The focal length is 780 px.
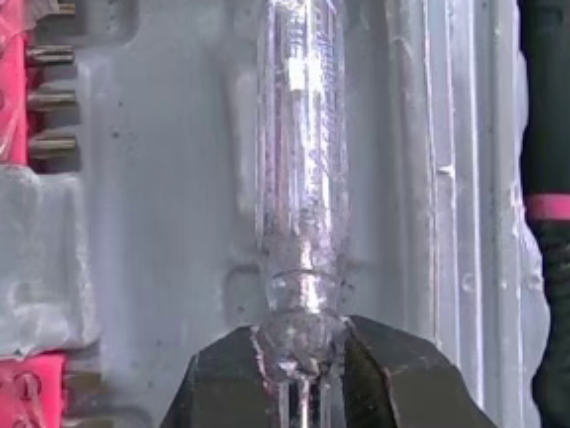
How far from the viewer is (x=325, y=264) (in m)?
0.10

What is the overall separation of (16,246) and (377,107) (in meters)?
0.06

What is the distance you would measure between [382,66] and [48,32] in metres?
0.06

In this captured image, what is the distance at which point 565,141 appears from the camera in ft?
0.43

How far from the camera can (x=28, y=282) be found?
0.13m

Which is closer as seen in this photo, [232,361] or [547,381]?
[232,361]

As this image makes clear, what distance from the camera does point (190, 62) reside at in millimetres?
135

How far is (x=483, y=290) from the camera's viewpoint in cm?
13.0

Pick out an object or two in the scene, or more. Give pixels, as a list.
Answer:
- clear-handled test screwdriver (303, 145)

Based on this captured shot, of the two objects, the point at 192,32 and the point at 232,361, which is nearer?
the point at 232,361

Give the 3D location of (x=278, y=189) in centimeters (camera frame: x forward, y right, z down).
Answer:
(10.8, -0.1, -0.3)

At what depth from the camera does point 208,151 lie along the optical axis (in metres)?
0.13

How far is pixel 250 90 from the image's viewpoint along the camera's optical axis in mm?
134

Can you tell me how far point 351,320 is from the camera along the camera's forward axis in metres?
0.10

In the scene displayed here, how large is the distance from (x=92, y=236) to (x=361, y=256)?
0.05 metres

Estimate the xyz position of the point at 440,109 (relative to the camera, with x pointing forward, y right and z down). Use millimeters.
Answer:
(129, 25, -17)

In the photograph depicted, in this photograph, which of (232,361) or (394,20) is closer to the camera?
(232,361)

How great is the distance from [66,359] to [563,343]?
0.272 feet
